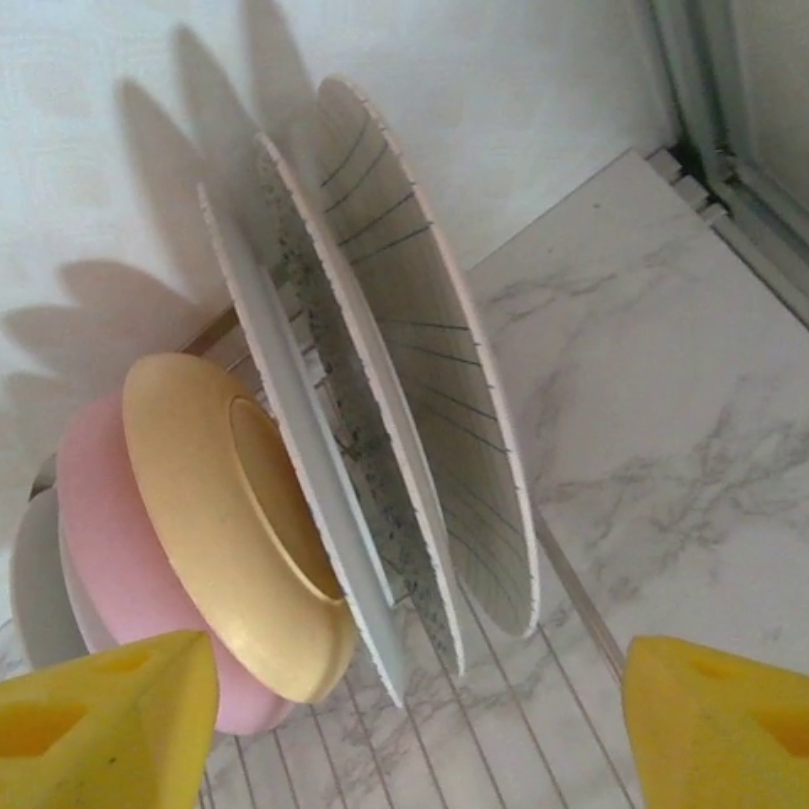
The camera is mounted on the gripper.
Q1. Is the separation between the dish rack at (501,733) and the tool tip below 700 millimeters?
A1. Yes.

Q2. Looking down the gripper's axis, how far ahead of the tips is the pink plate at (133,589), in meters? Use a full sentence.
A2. The approach depth from the fingertips to the pink plate at (133,589) is about 0.141 meters.

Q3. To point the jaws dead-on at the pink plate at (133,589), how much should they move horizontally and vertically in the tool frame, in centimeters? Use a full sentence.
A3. To center the pink plate at (133,589) on the tool axis, the gripper moves 11.6 centimeters to the left and 10.5 centimeters down.

